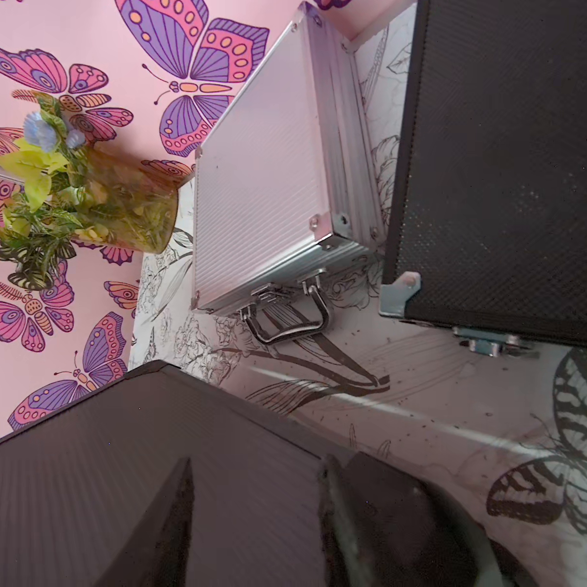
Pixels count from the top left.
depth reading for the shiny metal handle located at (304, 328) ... 12 in.
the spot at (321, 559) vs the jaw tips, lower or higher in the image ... Lower.
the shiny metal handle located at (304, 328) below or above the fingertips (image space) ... Above.
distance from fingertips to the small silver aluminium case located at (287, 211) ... 7 in.
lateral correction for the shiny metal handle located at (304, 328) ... Right.
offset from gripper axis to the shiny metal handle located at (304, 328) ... 2 in to the right and 3 in down.
